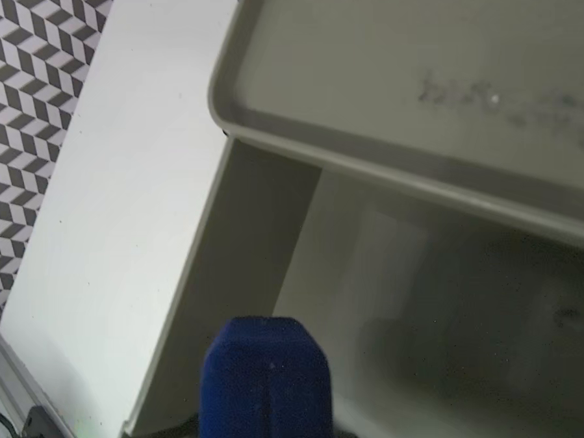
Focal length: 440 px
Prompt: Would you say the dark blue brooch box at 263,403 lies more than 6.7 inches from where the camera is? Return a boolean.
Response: False

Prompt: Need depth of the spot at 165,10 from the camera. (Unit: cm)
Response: Close to 49.6 centimeters.

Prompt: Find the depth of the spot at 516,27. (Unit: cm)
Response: 9.6 centimeters, roughly.

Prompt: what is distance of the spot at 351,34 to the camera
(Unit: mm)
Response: Roughly 114 millimeters.

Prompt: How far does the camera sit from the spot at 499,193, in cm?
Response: Close to 9.1 centimeters.

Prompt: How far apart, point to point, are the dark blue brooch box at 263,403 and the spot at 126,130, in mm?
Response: My estimate is 473 millimeters.

